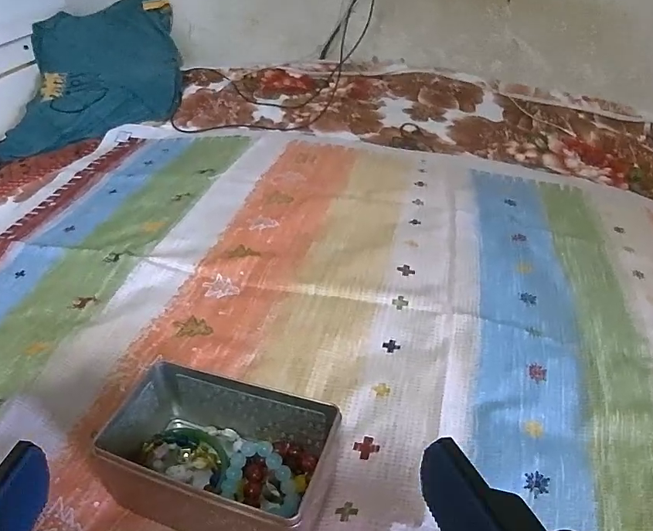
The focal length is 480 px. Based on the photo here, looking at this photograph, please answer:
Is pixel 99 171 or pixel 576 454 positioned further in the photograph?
pixel 99 171

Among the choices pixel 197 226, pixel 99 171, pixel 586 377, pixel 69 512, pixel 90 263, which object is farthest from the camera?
pixel 99 171

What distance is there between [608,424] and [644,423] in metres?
0.046

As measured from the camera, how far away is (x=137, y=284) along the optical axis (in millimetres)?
498

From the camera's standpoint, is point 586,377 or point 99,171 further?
point 99,171

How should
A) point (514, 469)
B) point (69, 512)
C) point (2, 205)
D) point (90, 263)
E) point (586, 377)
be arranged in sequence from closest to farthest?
1. point (69, 512)
2. point (514, 469)
3. point (586, 377)
4. point (90, 263)
5. point (2, 205)

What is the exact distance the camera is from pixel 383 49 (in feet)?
3.428

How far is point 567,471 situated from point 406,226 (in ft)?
1.196

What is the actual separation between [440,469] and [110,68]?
1172 millimetres

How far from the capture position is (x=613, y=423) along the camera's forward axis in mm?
357

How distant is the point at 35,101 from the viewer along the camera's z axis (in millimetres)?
951

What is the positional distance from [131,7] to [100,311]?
1.026 m

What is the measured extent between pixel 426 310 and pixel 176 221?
0.347 m

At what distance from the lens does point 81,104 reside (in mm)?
912

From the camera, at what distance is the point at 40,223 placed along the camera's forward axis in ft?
2.075

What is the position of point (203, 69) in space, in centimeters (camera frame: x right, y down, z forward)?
(-30.2, -52.5, 115.1)

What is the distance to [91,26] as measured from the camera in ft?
3.504

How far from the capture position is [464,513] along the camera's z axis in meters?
0.090

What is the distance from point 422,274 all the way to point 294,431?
0.860 ft

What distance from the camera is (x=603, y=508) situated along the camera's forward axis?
11.40 inches

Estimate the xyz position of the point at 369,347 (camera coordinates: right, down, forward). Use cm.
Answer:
(4.0, 7.4, 43.1)

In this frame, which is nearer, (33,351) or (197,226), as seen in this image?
(33,351)

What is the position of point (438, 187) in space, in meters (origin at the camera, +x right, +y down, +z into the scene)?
(0.173, -0.120, 0.708)
